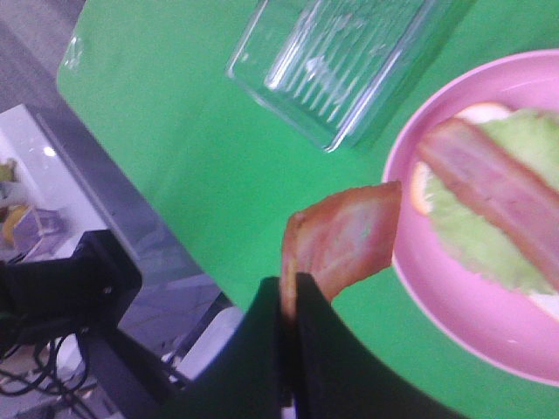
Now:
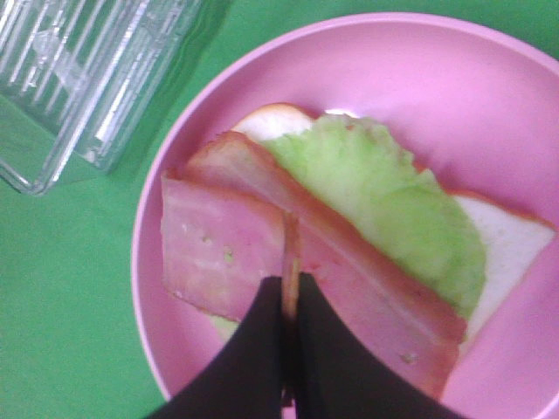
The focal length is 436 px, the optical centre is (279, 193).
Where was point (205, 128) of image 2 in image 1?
[432, 117]
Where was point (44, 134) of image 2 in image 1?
[308, 123]
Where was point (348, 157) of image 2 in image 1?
[538, 134]
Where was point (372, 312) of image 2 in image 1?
[549, 231]
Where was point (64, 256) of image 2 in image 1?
[312, 201]
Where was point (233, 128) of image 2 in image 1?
[455, 116]
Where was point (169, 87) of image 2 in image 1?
[400, 92]
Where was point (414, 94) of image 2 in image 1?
out of view
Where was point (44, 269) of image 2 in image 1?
[297, 209]
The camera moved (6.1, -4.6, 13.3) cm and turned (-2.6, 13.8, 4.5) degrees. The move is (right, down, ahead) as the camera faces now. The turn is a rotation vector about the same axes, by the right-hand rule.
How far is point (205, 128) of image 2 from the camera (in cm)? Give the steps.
Same point in image 1: (432, 117)
Lens distortion: small
Corrected for the turn = (432, 117) rotated by (2.6, -13.8, -4.5) degrees = (315, 93)
Shift in x = 315 − 205 = 110 px
Pixels from centre = 315 − 279 = 36 px
Depth = (focal length × move right − pixels from centre × move ahead) / shift = (436 × 6.1 − 36 × 13.3) / 110 = (2659.6 − 478.8) / 110 = 2180.8 / 110 = 19.8 cm
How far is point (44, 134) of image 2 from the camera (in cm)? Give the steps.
Same point in image 1: (308, 123)
Lens distortion: small
Corrected for the turn = (308, 123) rotated by (2.6, -13.8, -4.5) degrees = (195, 103)
Shift in x = 195 − 44 = 151 px
Pixels from centre = 195 − 279 = -84 px
Depth = (focal length × move right − pixels from centre × move ahead) / shift = (436 × 6.1 − (-84) × 13.3) / 151 = (2659.6 − (-1117.2)) / 151 = 3776.8 / 151 = 25.0 cm
